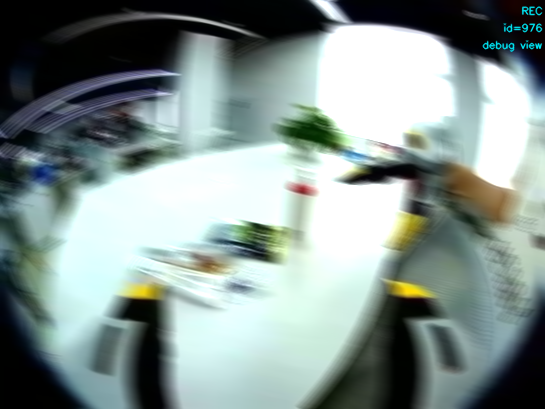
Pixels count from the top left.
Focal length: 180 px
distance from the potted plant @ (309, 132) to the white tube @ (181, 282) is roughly 0.9 meters
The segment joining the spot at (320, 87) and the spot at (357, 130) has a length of 0.8 meters.
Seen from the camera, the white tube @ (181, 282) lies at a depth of 0.2 meters.
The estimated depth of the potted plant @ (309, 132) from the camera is 0.9 meters.
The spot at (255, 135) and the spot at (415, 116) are 2.7 meters apart.
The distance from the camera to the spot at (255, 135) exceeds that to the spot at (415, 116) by 1.6 meters.
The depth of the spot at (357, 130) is 2.2 meters.
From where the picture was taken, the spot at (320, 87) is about 2.2 meters away.
